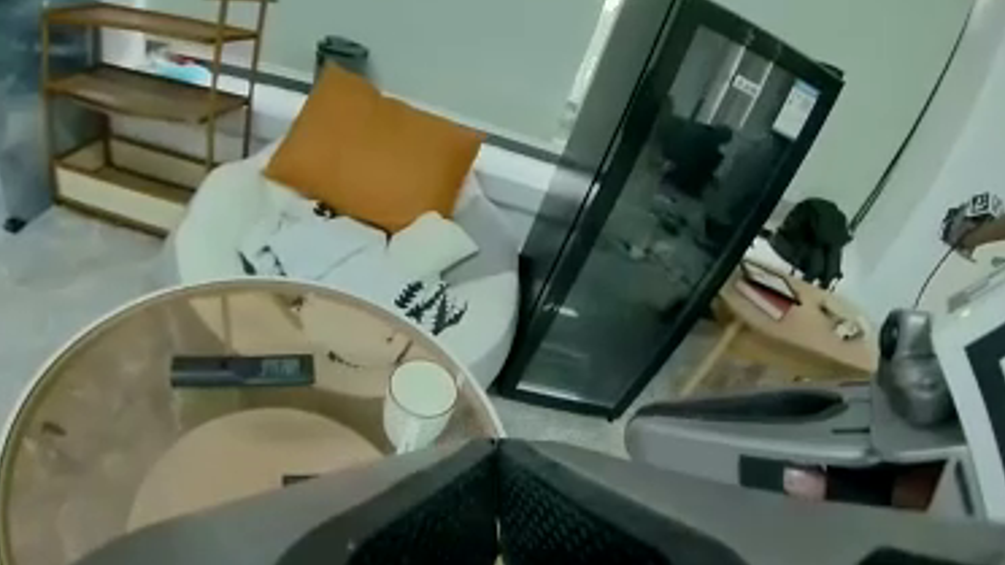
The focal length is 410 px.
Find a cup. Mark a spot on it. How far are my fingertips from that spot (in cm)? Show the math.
Where the fingertips would meet: pixel (513, 427), depth ≈ 11.0 cm
Cup: pixel (417, 404), depth ≈ 39.5 cm
Ahead = object depth − fingertip depth = 39.5 − 11.0 = 28.5 cm
Right of the fingertips ≈ -7.8 cm
Down from the fingertips ≈ 11.4 cm
Distance = √(ahead² + right² + down²) = √(28.5² + (-7.8)² + 11.4²) = 31.7 cm
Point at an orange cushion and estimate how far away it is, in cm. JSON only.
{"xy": [374, 155], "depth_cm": 108.6}
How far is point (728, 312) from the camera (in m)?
1.05
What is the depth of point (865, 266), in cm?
162.9
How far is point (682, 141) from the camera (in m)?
0.69
